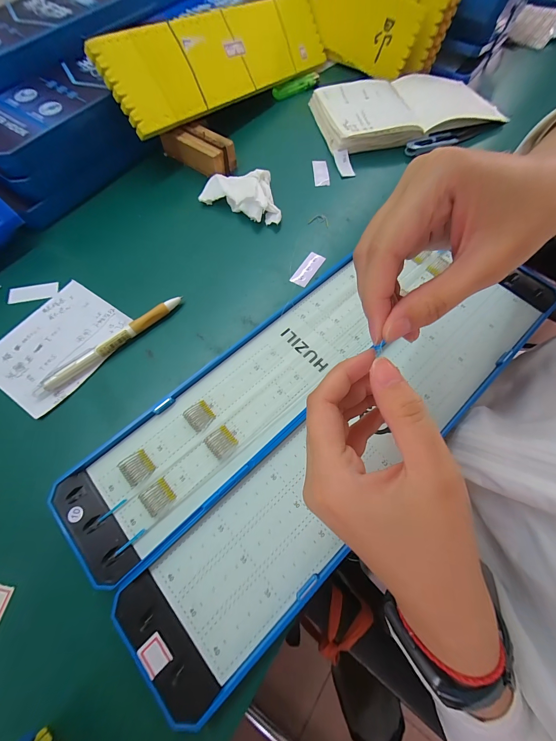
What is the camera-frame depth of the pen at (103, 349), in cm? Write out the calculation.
Edge pixels: (44, 390), (181, 297)
Actual size across the view ≈ 15.1 cm
Apparent size = sqrt((181 - 44)^2 + (390 - 297)^2) = 166 px
Focal length ≈ 280 px
Depth = focal length * actual size / apparent size = 280 * 15.1 / 166 = 25.5 cm
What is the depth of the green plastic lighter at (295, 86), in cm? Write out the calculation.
Edge pixels: (272, 95), (319, 77)
Actual size across the view ≈ 7.6 cm
Apparent size = sqrt((319 - 272)^2 + (95 - 77)^2) = 50 px
Depth = focal length * actual size / apparent size = 280 * 7.6 / 50 = 42.6 cm
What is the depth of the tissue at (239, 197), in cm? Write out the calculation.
Edge pixels: (202, 190), (282, 218)
Actual size across the view ≈ 9.8 cm
Apparent size = sqrt((282 - 202)^2 + (218 - 190)^2) = 85 px
Depth = focal length * actual size / apparent size = 280 * 9.8 / 85 = 32.3 cm
